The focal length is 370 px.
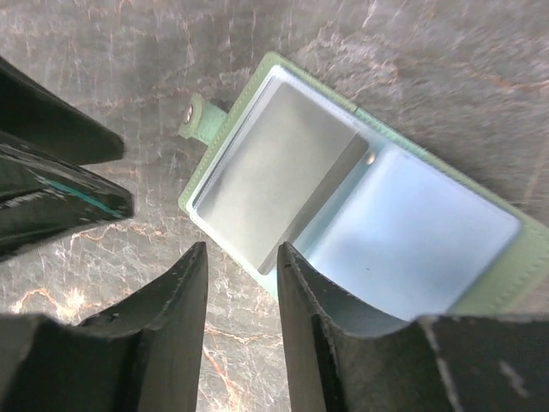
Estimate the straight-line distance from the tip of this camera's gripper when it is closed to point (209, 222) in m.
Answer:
0.059

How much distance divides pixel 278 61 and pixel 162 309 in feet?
0.509

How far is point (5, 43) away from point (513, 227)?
0.386 metres

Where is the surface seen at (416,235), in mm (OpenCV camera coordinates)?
(58, 12, 158)

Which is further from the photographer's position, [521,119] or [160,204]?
[160,204]

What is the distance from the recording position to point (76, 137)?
0.642ft

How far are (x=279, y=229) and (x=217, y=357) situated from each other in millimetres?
93

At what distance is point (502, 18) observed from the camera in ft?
0.517

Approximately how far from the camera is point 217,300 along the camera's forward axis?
219mm

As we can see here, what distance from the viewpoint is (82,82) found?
0.262 meters

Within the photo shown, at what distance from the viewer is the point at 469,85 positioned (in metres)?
0.163

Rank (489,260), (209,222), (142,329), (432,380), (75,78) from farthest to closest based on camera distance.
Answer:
(75,78)
(209,222)
(489,260)
(142,329)
(432,380)

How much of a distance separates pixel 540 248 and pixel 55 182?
192 mm

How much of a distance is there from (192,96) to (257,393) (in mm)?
178

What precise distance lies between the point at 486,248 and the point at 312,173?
7.8 centimetres

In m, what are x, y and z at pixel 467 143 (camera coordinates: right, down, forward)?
(0.082, -0.027, 0.164)

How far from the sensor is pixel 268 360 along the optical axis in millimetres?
206

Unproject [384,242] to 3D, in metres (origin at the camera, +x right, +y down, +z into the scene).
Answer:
(0.047, 0.016, 0.165)

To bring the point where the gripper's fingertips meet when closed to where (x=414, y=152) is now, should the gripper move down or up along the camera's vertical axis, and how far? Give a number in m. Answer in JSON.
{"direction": "up", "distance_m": 0.041}

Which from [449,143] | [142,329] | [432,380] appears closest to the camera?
[432,380]

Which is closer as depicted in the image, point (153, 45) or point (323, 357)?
point (323, 357)

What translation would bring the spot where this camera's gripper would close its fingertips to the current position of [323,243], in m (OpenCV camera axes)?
(0.037, 0.001, 0.031)

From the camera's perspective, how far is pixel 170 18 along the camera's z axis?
0.745ft

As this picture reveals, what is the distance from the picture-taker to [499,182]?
0.525 feet

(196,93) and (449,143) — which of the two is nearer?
(449,143)

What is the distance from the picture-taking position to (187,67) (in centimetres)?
22.2

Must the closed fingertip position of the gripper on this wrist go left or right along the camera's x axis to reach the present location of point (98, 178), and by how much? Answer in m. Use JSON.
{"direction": "left", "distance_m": 0.063}
